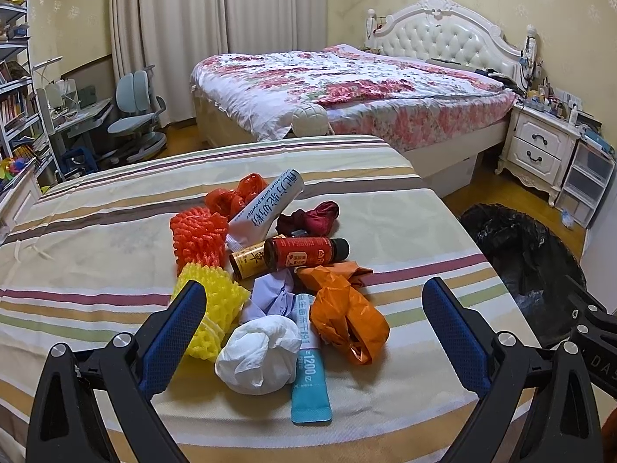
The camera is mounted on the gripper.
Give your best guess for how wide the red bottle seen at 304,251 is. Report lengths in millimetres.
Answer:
roughly 22 millimetres
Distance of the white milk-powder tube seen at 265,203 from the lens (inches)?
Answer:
roughly 9.3 inches
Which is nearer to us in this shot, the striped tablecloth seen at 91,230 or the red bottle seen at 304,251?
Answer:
the red bottle
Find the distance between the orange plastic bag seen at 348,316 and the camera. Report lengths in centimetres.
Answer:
roughly 15.1 centimetres
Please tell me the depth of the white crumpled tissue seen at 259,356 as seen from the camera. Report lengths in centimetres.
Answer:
roughly 12.0 centimetres
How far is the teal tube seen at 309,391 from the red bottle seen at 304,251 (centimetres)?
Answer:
roughly 10.2 centimetres
